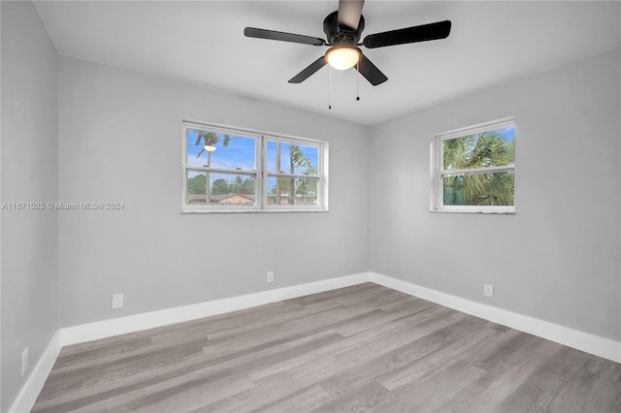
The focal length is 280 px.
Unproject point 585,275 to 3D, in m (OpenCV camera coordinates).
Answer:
(2.32, 0.59, 2.37)

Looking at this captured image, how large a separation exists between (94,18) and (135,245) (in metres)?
1.83

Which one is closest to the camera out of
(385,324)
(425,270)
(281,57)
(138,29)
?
(138,29)

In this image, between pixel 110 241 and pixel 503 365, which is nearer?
pixel 503 365

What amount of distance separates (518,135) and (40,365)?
4.31m

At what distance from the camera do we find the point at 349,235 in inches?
167

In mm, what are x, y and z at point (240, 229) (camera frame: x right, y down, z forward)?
(-817, 265, 3258)

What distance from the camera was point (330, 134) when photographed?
4.02m

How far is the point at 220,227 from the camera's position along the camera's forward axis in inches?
123

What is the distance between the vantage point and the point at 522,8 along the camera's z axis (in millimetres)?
1820

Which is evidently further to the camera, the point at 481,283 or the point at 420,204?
the point at 420,204

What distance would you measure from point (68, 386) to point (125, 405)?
52cm

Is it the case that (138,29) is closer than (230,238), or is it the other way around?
(138,29)

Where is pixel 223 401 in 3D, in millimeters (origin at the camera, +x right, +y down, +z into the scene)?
(-530, 1193, 1713)

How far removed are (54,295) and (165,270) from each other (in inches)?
32.3

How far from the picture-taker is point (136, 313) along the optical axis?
8.73 ft

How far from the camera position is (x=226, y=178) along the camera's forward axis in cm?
328

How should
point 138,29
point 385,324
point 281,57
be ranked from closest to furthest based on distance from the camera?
point 138,29 < point 281,57 < point 385,324

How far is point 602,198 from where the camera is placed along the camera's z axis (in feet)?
7.48

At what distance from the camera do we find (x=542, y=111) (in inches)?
103

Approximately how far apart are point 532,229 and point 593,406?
1450 millimetres

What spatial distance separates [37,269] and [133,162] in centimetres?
116

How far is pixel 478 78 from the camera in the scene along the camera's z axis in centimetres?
276
